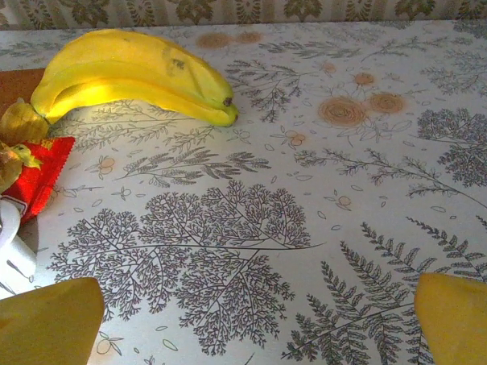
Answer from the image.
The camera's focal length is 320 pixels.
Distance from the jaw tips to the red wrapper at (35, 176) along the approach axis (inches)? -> Around 4.5 in.
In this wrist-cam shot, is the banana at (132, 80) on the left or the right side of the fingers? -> Left.
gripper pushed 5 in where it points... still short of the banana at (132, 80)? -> Yes.
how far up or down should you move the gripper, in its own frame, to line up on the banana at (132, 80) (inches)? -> Up: 1.3 in.
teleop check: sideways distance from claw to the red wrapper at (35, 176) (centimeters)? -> Left: 14.3 cm.
